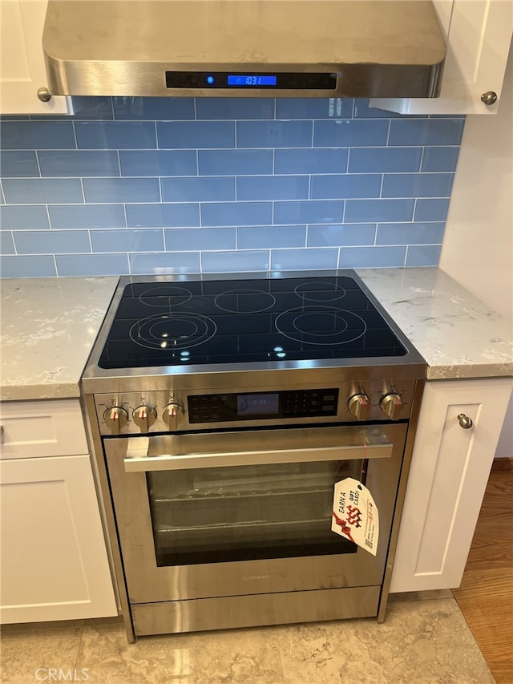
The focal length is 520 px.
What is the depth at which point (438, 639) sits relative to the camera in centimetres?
167

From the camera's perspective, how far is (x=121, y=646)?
164cm

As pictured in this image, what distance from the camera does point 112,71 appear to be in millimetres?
1124

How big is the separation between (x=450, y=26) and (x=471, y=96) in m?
0.18

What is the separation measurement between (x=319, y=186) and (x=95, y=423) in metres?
1.05

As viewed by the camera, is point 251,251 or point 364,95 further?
point 251,251

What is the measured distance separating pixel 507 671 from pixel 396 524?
0.60 meters

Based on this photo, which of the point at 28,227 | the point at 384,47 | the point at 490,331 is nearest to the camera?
the point at 384,47

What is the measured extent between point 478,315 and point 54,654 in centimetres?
167

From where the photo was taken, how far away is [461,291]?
1691 millimetres

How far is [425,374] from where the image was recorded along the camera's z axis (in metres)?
1.29

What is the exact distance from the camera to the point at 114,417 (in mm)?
1231

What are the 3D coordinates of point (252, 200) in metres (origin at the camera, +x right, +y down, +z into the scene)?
(-0.01, -0.47, 1.72)

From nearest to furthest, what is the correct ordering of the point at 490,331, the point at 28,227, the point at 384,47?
the point at 384,47
the point at 490,331
the point at 28,227

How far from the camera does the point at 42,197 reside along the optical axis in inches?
65.2

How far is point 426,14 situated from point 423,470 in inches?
45.7

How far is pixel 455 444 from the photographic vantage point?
1.43 metres

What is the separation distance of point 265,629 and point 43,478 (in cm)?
90

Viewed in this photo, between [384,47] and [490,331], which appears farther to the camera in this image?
[490,331]

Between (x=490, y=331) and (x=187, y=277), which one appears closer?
(x=490, y=331)

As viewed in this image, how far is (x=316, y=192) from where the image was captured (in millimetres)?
1732

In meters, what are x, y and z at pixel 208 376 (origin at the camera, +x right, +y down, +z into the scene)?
(-0.11, 0.08, 1.21)

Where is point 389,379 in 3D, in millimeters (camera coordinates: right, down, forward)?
(329, 93, 1275)
